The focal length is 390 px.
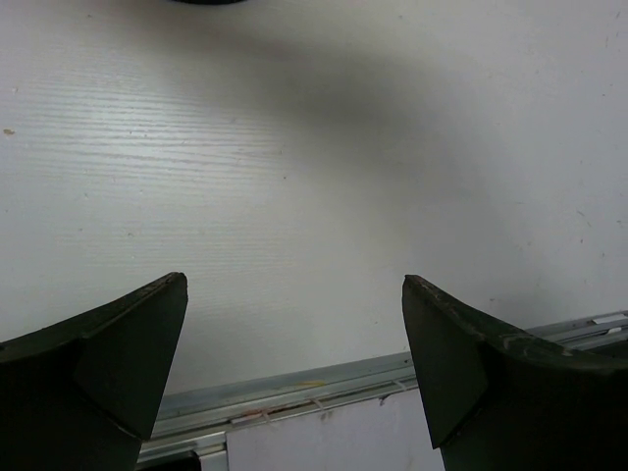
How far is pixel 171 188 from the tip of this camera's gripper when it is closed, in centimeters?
19.5

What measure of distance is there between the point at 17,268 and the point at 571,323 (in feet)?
2.007

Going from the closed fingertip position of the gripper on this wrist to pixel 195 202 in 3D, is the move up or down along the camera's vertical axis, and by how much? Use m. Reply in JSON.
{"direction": "up", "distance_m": 0.047}

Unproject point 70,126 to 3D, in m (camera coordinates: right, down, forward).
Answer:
(-0.171, -0.082, 0.276)

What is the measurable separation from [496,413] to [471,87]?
42.4 cm

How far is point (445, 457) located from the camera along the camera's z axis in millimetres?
102

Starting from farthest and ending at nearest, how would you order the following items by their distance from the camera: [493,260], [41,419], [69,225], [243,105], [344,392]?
[493,260] > [344,392] > [243,105] > [69,225] > [41,419]

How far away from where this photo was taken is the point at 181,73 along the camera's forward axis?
304 millimetres

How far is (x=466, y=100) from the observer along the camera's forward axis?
417mm

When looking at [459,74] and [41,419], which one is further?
[459,74]

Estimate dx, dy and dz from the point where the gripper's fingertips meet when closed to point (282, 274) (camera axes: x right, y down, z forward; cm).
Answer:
(-1.7, 1.5, 19.6)

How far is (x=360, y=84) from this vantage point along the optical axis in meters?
0.366

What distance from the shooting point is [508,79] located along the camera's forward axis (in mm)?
440

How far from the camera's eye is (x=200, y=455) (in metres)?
0.321

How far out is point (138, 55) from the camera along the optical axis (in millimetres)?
291

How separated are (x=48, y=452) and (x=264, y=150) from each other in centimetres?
28.4

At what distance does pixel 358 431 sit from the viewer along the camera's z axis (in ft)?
1.250

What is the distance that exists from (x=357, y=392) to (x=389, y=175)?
219 mm

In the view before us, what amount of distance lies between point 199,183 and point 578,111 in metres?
0.484

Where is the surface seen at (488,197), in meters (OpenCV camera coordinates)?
(0.207, -0.047, 0.436)

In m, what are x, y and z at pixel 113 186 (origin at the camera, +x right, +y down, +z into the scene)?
(-0.146, -0.040, 0.290)

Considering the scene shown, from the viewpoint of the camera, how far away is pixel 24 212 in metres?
0.269

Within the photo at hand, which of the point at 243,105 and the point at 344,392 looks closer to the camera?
the point at 243,105

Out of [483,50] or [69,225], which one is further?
[483,50]

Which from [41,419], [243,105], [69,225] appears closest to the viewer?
[41,419]

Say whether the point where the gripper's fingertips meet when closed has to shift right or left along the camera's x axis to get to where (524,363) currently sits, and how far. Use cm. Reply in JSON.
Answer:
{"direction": "right", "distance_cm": 4.2}

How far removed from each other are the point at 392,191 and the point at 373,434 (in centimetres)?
24.6
